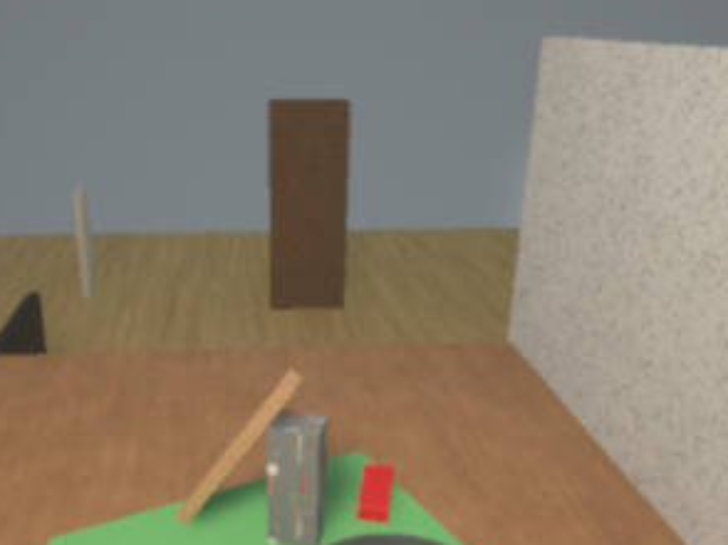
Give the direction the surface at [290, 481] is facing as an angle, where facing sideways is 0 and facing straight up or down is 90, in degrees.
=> Approximately 0 deg
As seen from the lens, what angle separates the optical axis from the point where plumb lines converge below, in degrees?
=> Approximately 71 deg
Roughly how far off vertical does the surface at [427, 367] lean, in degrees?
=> Approximately 90 deg
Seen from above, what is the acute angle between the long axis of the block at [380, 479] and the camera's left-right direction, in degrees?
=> Approximately 84 deg
